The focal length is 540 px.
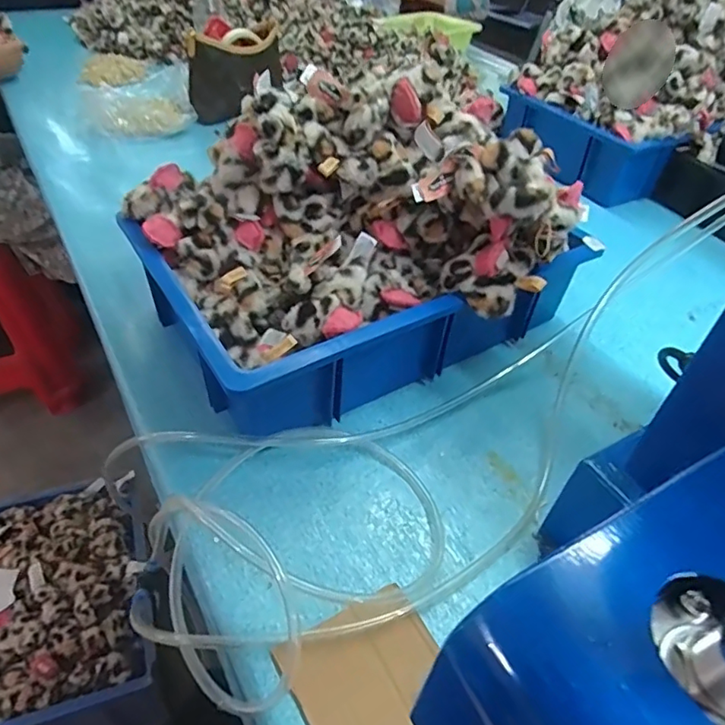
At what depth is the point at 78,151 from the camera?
37.84 inches

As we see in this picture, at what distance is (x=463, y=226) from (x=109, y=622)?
84.4 centimetres

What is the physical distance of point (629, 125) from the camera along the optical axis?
2.845ft

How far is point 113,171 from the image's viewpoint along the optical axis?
3.220 ft

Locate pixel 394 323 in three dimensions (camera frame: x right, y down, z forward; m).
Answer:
(0.029, -0.035, 0.481)

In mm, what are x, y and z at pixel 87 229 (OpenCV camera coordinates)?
(-400, -194, 793)

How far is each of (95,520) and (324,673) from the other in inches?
32.43

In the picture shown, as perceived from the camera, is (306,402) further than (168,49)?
No

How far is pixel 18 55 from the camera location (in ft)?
4.082

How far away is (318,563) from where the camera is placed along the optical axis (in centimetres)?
43.3

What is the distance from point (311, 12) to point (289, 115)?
113.4cm

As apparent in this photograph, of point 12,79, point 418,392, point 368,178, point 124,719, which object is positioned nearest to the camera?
point 368,178

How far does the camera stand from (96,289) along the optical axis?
0.686 metres

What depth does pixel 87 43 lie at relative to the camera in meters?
1.404

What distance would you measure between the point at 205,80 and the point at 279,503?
0.910 metres

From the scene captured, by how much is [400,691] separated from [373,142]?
463mm

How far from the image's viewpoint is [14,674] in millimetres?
829

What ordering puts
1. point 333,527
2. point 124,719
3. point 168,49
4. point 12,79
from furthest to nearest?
point 168,49 > point 12,79 > point 124,719 > point 333,527

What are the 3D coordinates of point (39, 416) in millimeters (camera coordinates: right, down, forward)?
(-889, 150, 1501)

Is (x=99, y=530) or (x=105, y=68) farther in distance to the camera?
(x=105, y=68)

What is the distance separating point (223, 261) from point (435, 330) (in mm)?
220

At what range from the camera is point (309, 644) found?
376 mm

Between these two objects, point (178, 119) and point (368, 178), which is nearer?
point (368, 178)
